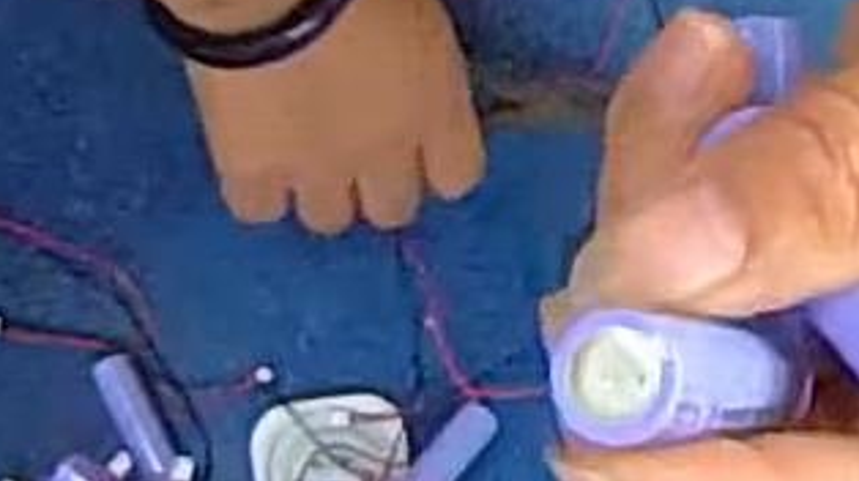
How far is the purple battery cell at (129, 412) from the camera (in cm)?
56.7
